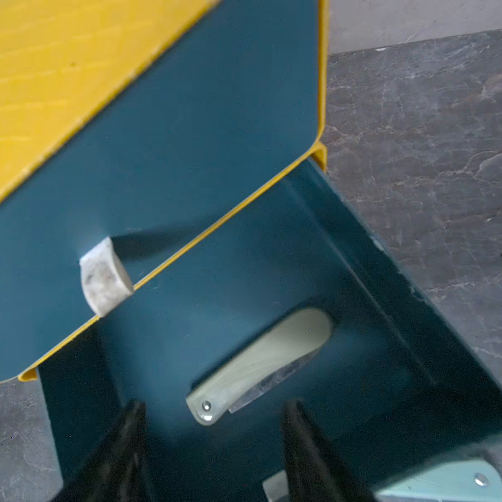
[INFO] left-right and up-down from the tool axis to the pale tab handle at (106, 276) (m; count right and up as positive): -0.035, 0.042
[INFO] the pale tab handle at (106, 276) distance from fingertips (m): 0.056
